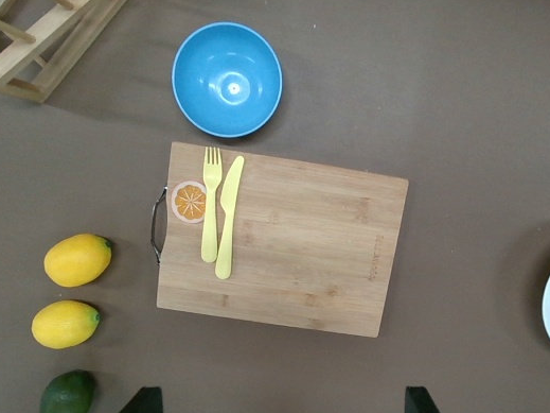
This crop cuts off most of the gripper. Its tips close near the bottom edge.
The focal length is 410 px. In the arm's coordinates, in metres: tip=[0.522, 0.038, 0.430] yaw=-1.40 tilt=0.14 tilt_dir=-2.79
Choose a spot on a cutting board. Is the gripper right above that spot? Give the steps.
Cutting board: at (315, 225)
Where the gripper would land: (295, 218)
Error right in the picture ≈ 0.027 m
Error up in the picture ≈ -0.011 m
Picture right, in the arm's axes = (cos(yaw), sin(yaw)) = (cos(-1.40), sin(-1.40)) = (0.170, -0.985)
Picture up, in the arm's axes = (-sin(yaw), cos(yaw)) = (0.985, 0.170)
Move = error right · picture right + error up · picture up = 0.027 · (0.170, -0.985) + (-0.011) · (0.985, 0.170) = (-0.006, -0.028) m
Goal = tip + move = (0.522, 0.038) + (-0.006, -0.028) = (0.516, 0.010) m
Length of the move = √((-0.006)² + (-0.028)²) = 0.029 m
Lined up (within 0.02 m)? 0.029 ≥ 0.02, so no
